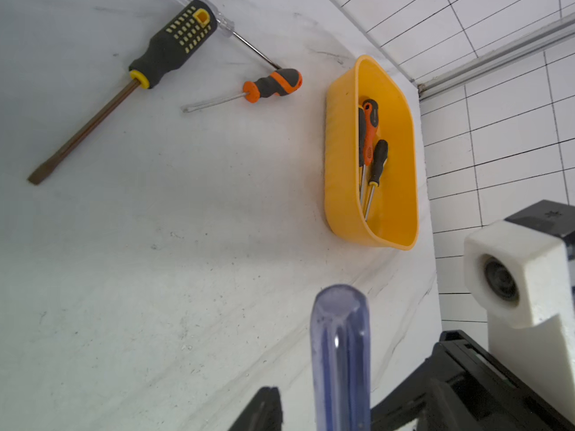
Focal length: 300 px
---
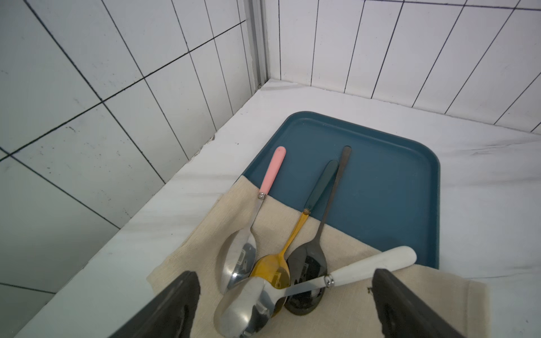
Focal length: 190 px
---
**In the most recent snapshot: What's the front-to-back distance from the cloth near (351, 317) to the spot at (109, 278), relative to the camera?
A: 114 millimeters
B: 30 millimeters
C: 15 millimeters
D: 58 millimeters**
B: 30 millimeters

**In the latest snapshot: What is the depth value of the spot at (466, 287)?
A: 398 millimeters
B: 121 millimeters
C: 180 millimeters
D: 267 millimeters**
C: 180 millimeters

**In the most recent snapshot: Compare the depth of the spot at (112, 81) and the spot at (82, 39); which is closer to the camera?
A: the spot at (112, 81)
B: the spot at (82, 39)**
B: the spot at (82, 39)

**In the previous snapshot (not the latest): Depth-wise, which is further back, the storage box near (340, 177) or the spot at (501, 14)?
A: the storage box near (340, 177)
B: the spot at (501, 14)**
B: the spot at (501, 14)

